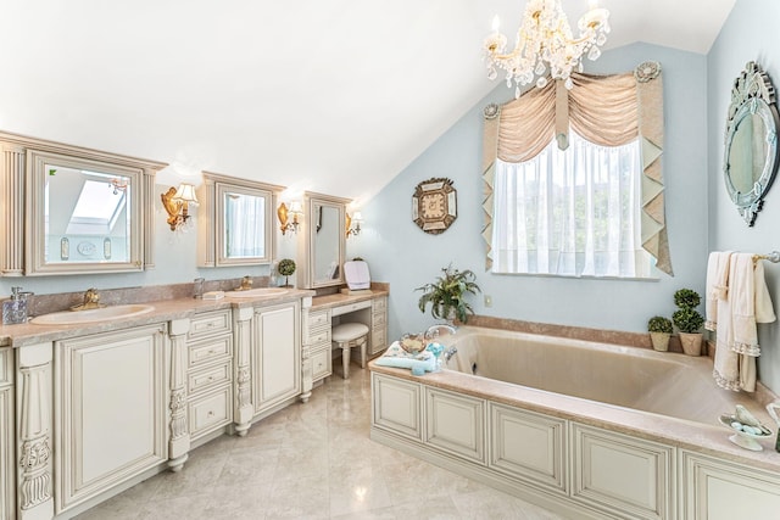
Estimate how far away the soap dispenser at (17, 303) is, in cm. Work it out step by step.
Edges: (17, 286), (17, 324)
Physical span ≈ 19.0 cm
Span in pixels = 324 - 286 = 38 px
Focal length ≈ 340 px
Depth = focal length × physical span / span in pixels = 340 × 19.0 / 38 = 170.0 cm
